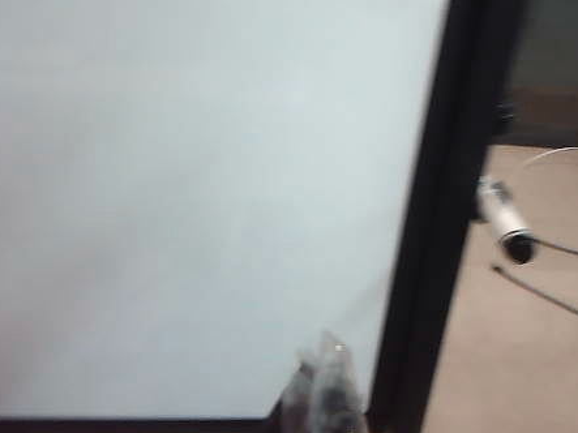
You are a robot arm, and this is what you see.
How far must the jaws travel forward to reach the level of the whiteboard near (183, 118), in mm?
The whiteboard near (183, 118) is 190 mm ahead.
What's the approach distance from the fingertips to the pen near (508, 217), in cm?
17.5 cm from the fingertips.
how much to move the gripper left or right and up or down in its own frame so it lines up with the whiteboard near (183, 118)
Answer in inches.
It's 3.5 in left and 2.4 in down.
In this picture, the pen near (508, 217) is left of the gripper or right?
Right, I think.
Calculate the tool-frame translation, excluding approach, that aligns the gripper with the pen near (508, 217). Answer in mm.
You'd move 73 mm right and 107 mm down.
